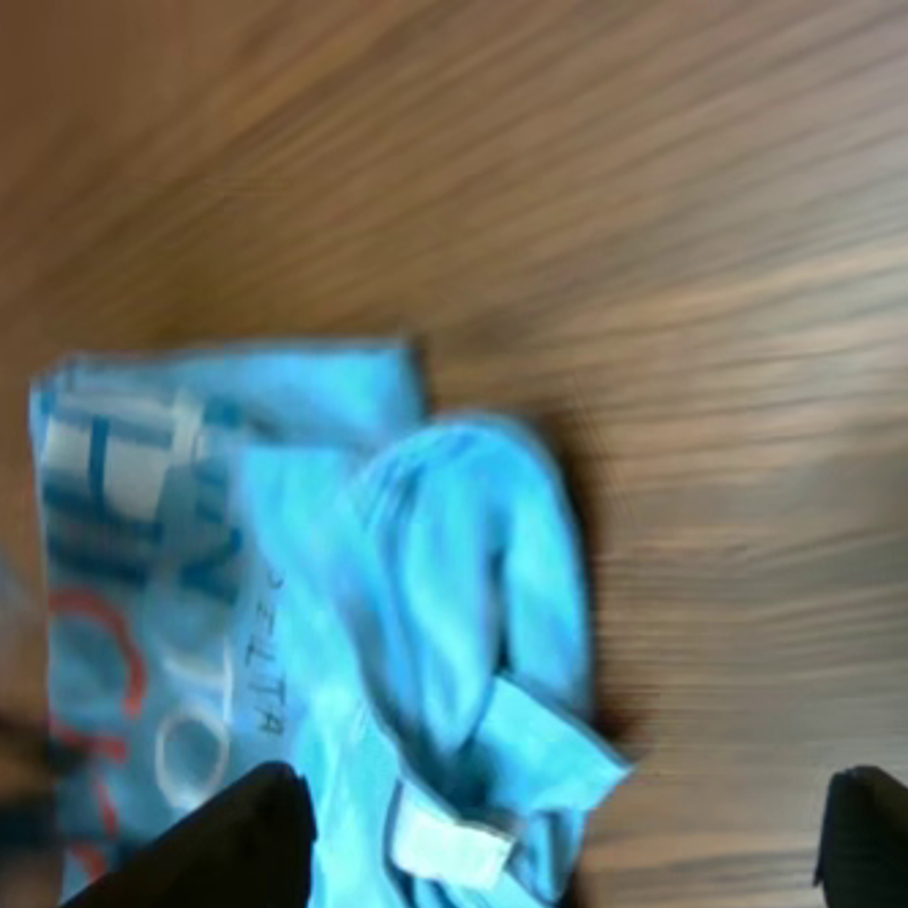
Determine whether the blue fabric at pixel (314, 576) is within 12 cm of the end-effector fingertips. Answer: No.
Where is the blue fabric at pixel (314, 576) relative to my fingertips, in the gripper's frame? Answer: 8.1 cm to the left, 7.3 cm down, 17.4 cm forward.
